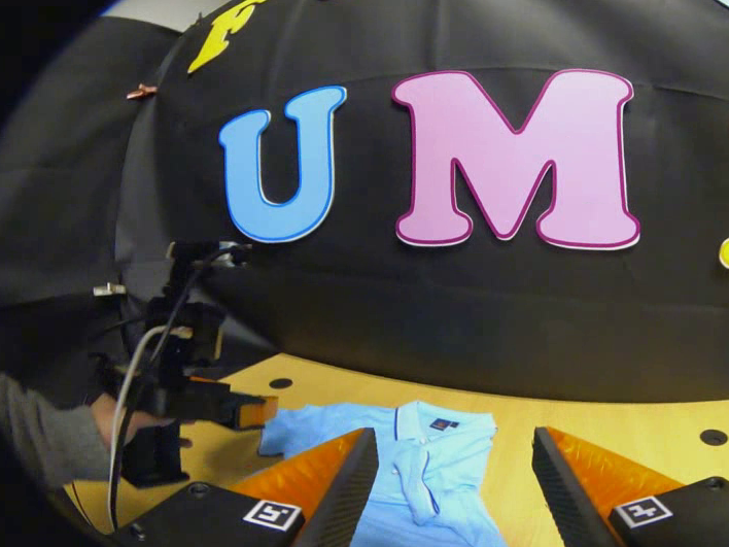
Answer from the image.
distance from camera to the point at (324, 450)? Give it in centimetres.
Around 12.1 centimetres
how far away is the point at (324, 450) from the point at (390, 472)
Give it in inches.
Around 12.4 inches
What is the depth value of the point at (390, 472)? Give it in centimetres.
Around 35.6 centimetres
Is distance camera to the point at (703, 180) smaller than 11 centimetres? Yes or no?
No
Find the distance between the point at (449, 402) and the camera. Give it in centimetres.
Around 53.3 centimetres
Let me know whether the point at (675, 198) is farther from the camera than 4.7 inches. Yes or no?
Yes
